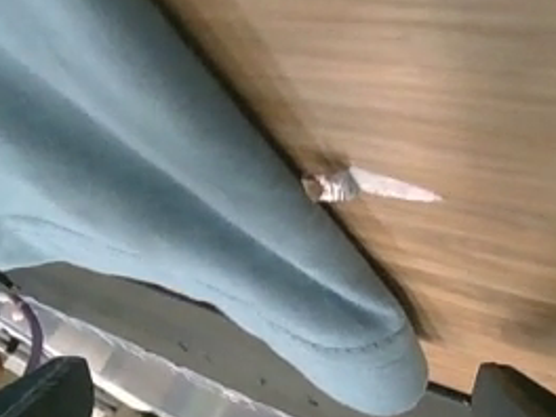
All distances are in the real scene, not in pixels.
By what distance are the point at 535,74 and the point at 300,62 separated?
33 mm

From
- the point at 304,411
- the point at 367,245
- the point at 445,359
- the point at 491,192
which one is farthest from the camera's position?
the point at 304,411

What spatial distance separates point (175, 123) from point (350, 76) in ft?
0.095

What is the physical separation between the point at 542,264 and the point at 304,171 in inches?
1.60

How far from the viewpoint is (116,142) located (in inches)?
5.74

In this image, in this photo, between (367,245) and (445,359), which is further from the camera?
(445,359)

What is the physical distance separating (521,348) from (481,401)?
1.6cm

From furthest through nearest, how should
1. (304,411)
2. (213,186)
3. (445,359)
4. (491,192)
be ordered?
(304,411) > (445,359) > (213,186) > (491,192)

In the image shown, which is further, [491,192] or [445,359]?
[445,359]

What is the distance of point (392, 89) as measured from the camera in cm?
9.9

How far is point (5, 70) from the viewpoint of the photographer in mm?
141

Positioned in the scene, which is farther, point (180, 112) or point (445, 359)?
point (445, 359)

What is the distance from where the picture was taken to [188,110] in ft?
0.384

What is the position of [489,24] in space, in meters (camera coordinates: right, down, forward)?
(0.020, -0.018, 0.080)

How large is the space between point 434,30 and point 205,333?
230 millimetres

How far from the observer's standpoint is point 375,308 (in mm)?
152

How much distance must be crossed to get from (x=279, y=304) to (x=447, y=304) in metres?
0.032

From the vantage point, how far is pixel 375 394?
0.169 metres

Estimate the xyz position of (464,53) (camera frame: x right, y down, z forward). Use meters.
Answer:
(0.019, -0.016, 0.086)

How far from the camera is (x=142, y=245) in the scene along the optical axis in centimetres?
16.0

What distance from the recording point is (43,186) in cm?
15.9

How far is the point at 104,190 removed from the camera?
0.498 ft

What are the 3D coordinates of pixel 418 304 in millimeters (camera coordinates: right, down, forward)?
(28, 19, 163)
